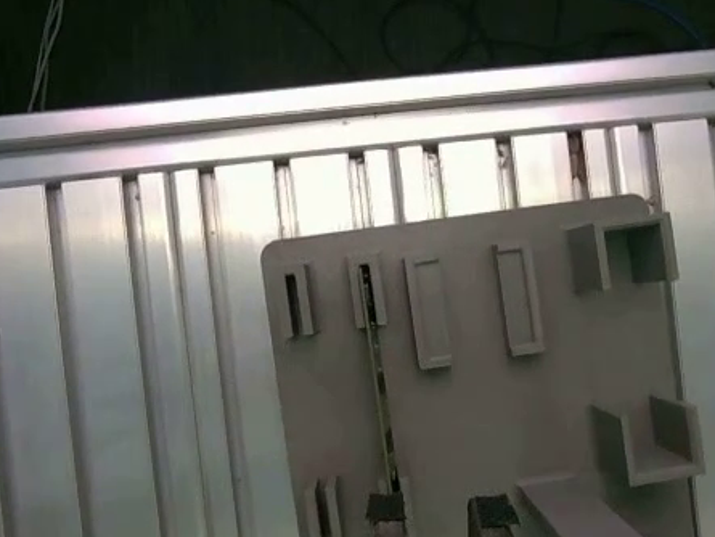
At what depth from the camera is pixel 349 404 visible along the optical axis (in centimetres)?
32.8

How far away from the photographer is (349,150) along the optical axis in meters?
0.341

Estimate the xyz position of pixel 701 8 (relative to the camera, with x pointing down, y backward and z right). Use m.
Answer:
(-0.496, -1.168, 0.656)

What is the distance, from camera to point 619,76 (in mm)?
338

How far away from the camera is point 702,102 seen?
0.337 m

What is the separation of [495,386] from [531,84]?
16.3 cm

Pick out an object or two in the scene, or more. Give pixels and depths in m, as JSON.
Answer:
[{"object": "grey fixture plate", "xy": [529, 414], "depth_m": 0.326}]

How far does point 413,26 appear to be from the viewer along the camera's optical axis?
1167 millimetres

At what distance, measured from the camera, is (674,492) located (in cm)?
32.5

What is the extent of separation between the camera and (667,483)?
1.066 feet

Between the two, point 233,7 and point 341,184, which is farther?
point 233,7

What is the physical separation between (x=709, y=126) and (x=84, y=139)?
0.339 metres

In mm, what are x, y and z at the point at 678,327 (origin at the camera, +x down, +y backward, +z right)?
(32, -333, 175)

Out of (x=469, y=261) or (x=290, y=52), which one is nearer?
(x=469, y=261)

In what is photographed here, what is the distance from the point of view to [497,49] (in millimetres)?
1164

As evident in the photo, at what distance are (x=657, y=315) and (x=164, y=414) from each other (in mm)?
266

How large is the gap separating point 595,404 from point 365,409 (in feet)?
0.395
